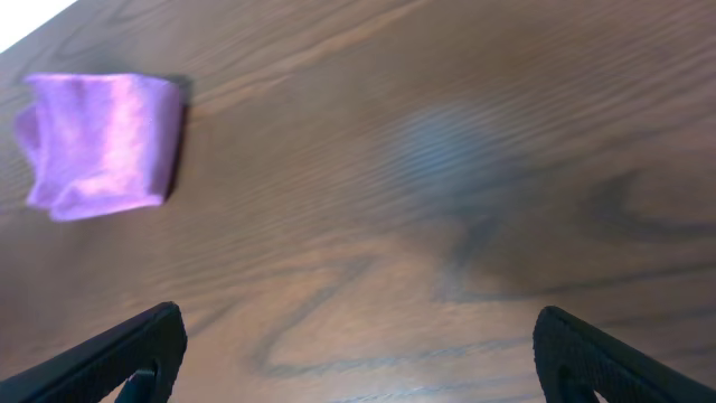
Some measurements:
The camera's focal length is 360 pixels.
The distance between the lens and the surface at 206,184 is 12 in.
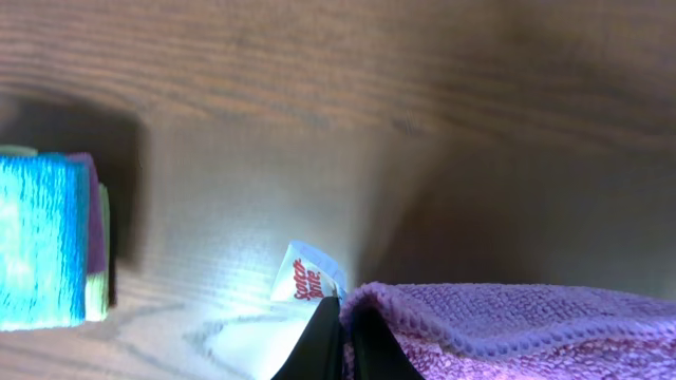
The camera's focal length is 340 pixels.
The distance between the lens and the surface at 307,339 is 3 in.
